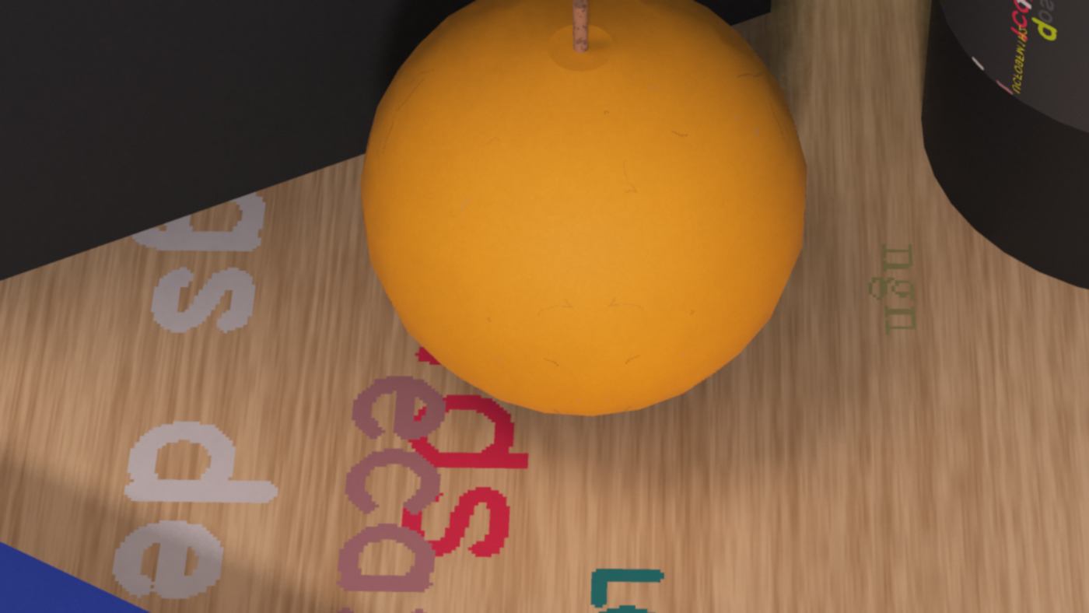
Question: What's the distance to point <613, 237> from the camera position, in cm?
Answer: It's roughly 54.4 centimetres from the lens.

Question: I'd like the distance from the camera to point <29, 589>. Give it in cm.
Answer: Roughly 55.8 centimetres.

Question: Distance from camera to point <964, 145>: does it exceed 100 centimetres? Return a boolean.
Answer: False

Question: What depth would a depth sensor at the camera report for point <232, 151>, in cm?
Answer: The camera is 62.2 centimetres from point <232, 151>.

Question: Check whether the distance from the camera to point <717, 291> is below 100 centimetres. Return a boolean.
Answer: True

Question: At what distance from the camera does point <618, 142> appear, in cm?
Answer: Close to 54.5 centimetres.

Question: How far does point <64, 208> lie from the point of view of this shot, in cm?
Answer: Close to 61.4 centimetres.

